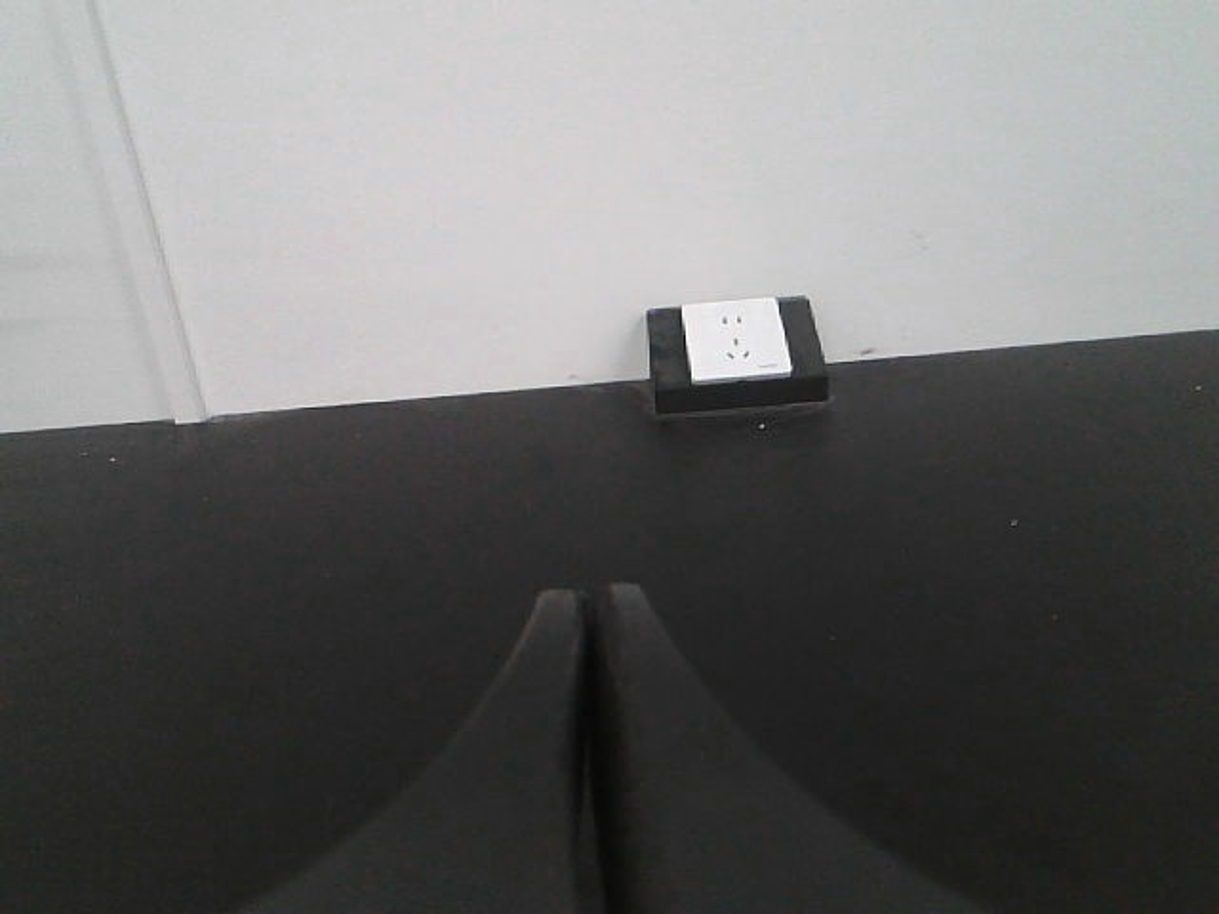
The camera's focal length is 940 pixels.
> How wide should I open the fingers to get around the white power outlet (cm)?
Around 8.3 cm, I'd say.
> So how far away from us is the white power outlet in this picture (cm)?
Its depth is about 80.6 cm.
